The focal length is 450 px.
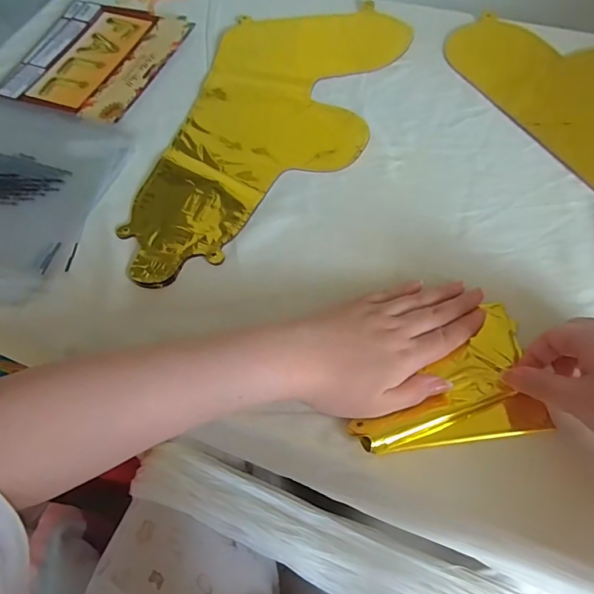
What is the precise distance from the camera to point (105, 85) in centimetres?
52.9

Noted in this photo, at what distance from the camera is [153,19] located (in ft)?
1.930

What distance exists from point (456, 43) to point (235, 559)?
64.4 cm

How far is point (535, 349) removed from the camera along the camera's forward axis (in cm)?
33.5

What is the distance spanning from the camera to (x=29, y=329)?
367 mm

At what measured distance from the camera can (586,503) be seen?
32.4 cm

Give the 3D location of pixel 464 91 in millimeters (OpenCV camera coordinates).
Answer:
(178, -219, 506)

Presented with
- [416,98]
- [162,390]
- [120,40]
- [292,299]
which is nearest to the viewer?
[162,390]

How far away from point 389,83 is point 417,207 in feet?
0.577

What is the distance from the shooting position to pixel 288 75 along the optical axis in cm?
53.9

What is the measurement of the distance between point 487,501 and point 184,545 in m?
0.314

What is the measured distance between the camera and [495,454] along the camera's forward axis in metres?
0.344

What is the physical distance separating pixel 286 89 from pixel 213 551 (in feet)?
1.710

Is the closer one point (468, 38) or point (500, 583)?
point (500, 583)

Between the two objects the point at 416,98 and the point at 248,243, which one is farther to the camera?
the point at 416,98

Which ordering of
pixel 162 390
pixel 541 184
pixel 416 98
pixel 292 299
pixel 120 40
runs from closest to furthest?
pixel 162 390 < pixel 292 299 < pixel 541 184 < pixel 416 98 < pixel 120 40

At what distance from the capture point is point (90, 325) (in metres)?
0.367

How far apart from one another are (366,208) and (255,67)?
0.799ft

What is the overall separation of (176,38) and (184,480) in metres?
0.538

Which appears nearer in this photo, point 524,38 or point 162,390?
point 162,390

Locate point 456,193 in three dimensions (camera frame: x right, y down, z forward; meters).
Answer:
(0.149, -0.097, 0.439)

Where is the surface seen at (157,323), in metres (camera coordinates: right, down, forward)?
(-0.116, 0.023, 0.370)

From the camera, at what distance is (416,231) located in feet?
1.378
